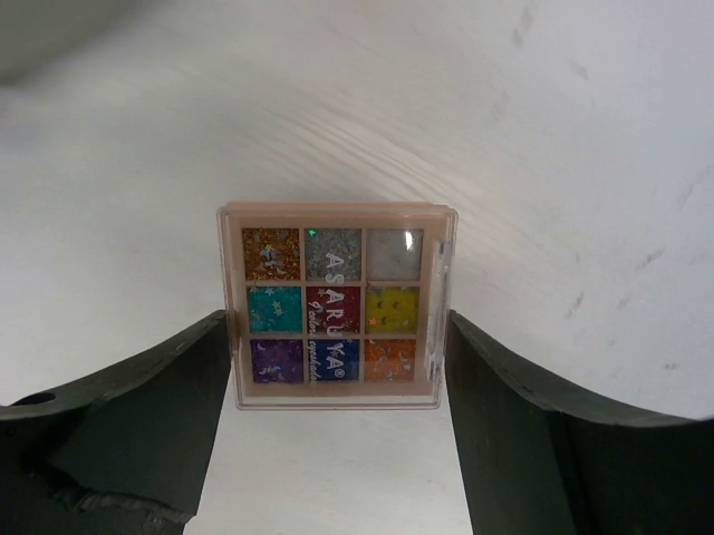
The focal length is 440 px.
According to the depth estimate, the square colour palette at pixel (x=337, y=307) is 0.156 metres from the camera.
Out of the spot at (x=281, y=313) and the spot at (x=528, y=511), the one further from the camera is the spot at (x=281, y=313).
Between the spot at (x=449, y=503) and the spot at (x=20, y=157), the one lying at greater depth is the spot at (x=449, y=503).
